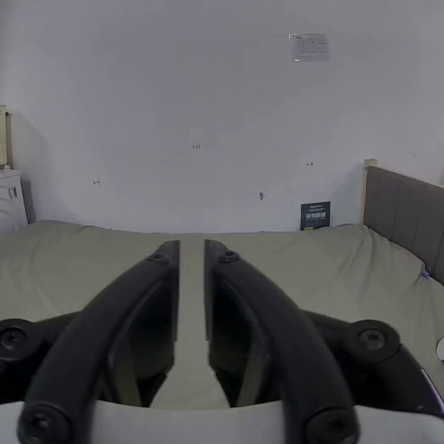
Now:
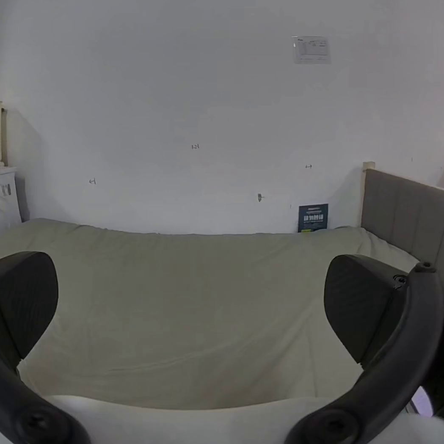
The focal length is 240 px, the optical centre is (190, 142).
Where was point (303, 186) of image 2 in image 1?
[304, 184]
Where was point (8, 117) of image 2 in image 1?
[12, 120]
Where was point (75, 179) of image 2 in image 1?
[80, 181]
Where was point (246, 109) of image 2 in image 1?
[246, 108]
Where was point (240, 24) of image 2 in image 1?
[239, 24]
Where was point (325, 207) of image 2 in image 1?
[327, 204]
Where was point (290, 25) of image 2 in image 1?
[289, 23]
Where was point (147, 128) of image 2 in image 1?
[149, 129]
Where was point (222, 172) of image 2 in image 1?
[224, 171]
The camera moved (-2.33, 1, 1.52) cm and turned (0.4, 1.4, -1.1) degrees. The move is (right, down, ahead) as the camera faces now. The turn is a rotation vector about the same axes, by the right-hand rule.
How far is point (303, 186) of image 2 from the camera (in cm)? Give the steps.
Match in image 1: (304, 184)
Lens distortion: too large to triangulate
Depth by eye ≈ 120.0 cm
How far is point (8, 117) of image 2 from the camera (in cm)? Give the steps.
Match in image 1: (12, 120)
Lens distortion: too large to triangulate
Depth by eye ≈ 151.9 cm
